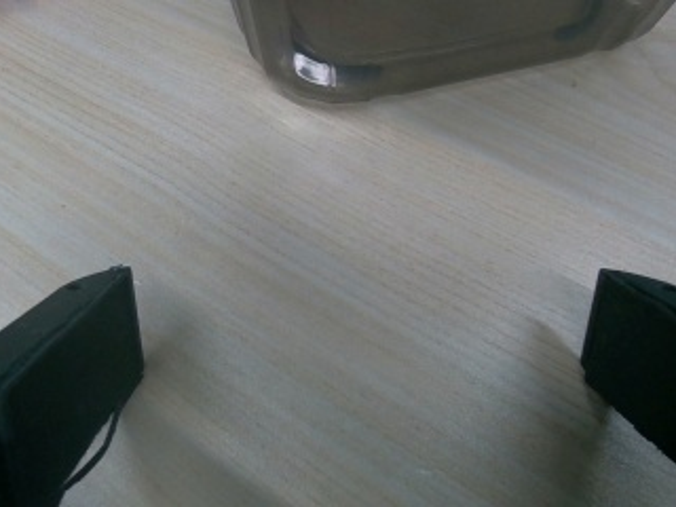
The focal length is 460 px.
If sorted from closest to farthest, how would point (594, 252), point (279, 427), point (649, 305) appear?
point (649, 305) < point (279, 427) < point (594, 252)

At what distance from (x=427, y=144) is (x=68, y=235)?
0.094 metres

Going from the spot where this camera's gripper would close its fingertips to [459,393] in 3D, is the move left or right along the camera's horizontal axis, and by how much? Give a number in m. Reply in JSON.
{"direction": "right", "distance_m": 0.020}

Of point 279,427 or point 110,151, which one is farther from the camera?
point 110,151

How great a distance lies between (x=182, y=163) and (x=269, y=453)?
0.245 ft

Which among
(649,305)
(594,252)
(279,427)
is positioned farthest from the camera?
(594,252)

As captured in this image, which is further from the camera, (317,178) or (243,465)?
(317,178)

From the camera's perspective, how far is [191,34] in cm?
14.2

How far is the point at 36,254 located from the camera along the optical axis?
0.347 ft

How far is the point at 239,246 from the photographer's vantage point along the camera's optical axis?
10.9 centimetres

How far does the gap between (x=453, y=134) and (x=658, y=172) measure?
0.176ft

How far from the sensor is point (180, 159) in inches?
4.71

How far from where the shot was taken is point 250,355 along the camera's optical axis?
0.097 meters

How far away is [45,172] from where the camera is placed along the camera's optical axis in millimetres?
117

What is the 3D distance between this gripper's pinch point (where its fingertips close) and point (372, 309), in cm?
1.2

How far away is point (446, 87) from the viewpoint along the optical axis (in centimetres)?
13.4

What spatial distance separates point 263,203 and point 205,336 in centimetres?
3.6

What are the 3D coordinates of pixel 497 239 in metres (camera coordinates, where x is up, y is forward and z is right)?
(0.003, 0.112, 0.038)

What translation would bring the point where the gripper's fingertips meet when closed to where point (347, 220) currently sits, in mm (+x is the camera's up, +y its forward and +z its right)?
(14, 0, -2)

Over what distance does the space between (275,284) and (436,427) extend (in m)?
0.045

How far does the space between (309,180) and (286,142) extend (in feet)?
0.046

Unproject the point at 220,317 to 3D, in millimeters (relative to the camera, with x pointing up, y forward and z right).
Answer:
(-14, 101, -26)

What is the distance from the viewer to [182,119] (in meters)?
0.126

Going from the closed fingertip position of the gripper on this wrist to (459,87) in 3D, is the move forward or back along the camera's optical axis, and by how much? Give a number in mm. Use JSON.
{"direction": "forward", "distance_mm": 22}

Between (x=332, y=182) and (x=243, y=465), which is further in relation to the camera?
(x=332, y=182)

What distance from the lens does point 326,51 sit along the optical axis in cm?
13.6

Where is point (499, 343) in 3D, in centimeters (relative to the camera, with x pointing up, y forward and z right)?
(-1.9, 10.0, 3.5)
